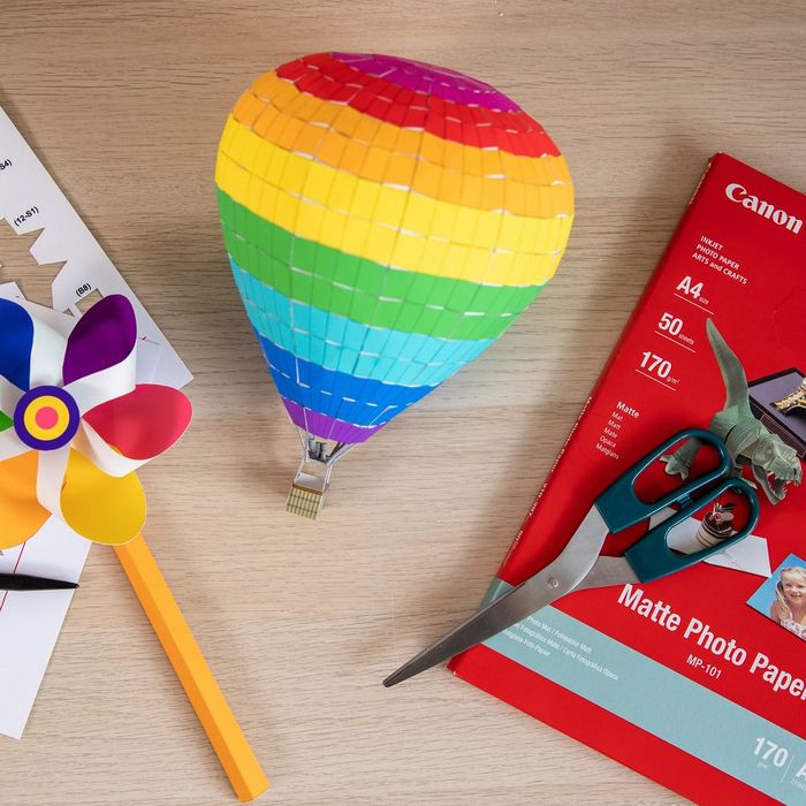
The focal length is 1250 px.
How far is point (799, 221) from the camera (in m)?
0.674
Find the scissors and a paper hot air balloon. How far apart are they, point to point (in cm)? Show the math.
Scissors: pixel (591, 542), depth ≈ 65.0 cm
Paper hot air balloon: pixel (381, 236), depth ≈ 52.7 cm
Gap across the image ≈ 17.9 cm
Depth gap = 65.0 − 52.7 = 12.3 cm
Total distance = √(gap across the image² + depth gap²) = √(17.9² + 12.3²) = 21.7 cm
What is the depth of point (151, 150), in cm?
68.1
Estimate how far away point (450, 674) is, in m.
0.667
